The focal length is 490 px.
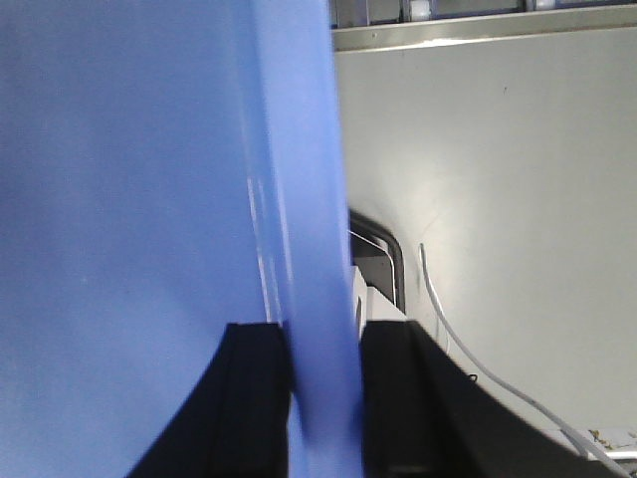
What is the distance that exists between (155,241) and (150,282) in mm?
15

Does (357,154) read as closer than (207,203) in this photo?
No

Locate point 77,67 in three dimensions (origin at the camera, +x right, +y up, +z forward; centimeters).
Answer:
(-8.1, 5.2, 16.7)

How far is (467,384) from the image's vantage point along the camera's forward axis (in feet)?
0.287

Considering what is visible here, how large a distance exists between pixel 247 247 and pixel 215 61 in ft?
0.212

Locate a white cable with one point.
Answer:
[479,368]

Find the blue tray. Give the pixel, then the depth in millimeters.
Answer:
(298,198), 103 millimeters

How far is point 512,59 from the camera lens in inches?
38.40

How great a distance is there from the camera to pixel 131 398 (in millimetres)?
194

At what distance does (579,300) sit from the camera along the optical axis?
109.9 cm

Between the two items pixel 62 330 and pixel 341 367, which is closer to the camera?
pixel 341 367

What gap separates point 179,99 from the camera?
168 mm

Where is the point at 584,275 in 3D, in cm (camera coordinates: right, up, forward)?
(58.1, -11.5, 108.2)

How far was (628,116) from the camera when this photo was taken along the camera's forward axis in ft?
3.144

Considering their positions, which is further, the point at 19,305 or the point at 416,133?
the point at 416,133

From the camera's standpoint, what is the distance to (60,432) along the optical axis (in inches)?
7.75

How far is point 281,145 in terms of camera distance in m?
0.102

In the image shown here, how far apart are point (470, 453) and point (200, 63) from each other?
0.461 ft

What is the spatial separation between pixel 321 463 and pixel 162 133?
0.386 feet
